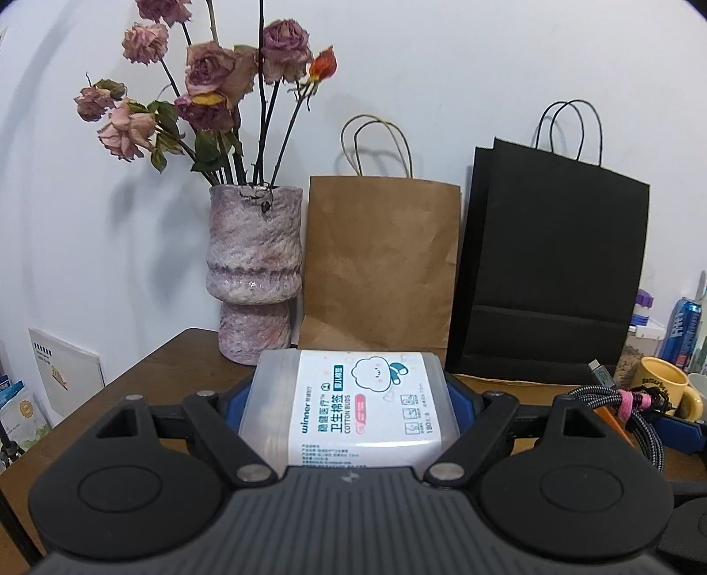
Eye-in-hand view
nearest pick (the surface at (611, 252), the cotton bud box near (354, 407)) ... the cotton bud box near (354, 407)
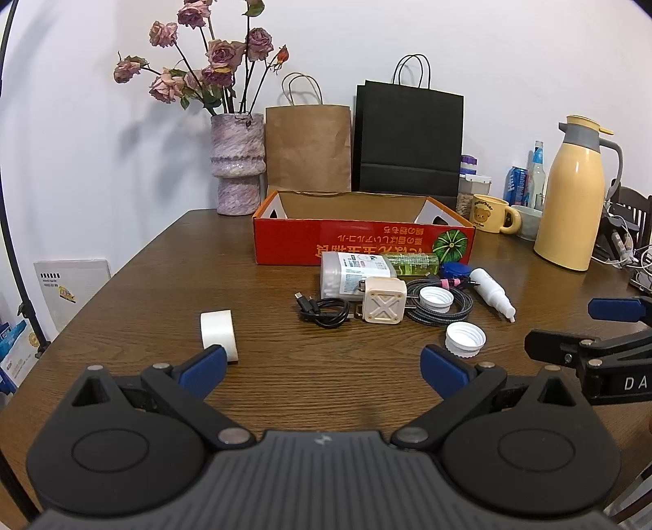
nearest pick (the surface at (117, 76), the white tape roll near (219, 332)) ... the white tape roll near (219, 332)
